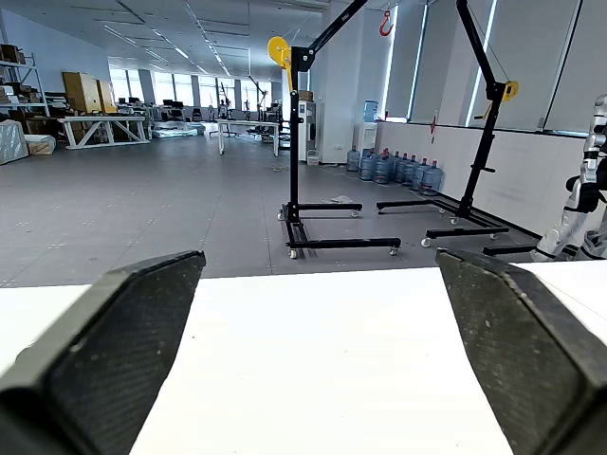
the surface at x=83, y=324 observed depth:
5.7 cm
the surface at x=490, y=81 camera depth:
221.4 cm
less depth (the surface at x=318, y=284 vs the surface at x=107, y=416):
The surface at x=107, y=416
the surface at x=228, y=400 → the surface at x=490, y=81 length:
278.3 cm
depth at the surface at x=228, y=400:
26.5 cm
